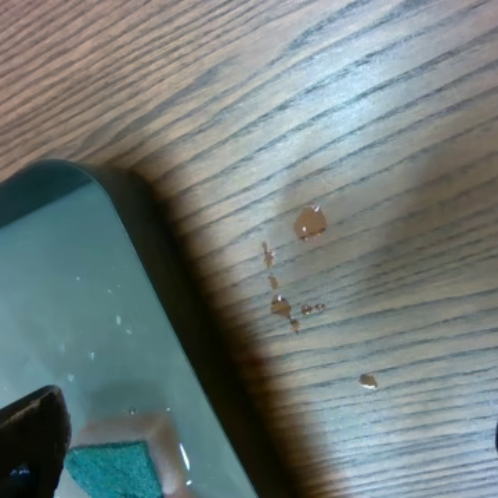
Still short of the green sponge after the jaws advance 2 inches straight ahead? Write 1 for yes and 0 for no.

1

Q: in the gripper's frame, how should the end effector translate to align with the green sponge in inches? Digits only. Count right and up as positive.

-3.3, -4.7

